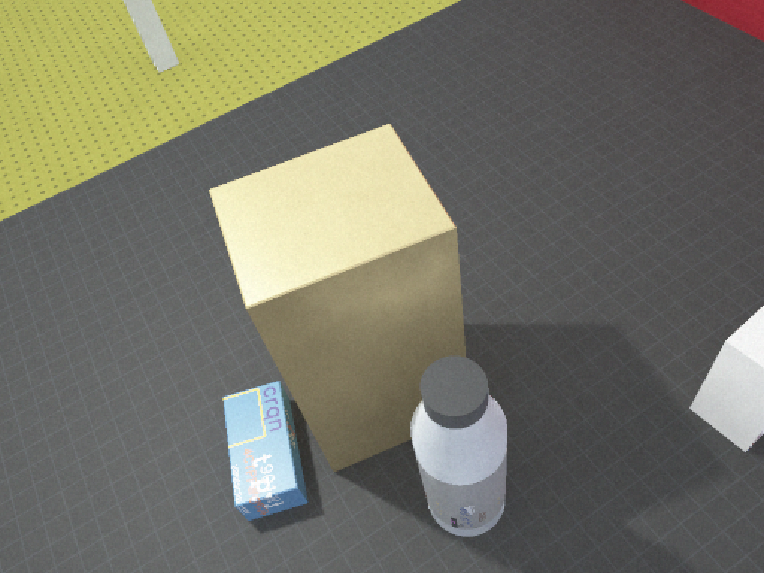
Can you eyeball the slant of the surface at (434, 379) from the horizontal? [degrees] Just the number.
0

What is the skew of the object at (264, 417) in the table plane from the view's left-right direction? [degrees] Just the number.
76

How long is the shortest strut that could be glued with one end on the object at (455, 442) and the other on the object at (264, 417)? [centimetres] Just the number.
8

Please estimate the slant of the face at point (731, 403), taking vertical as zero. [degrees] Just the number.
0

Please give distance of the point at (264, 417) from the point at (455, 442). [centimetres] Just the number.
17

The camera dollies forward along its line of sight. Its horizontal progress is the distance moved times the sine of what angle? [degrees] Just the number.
37

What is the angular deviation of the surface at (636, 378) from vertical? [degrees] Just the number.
90

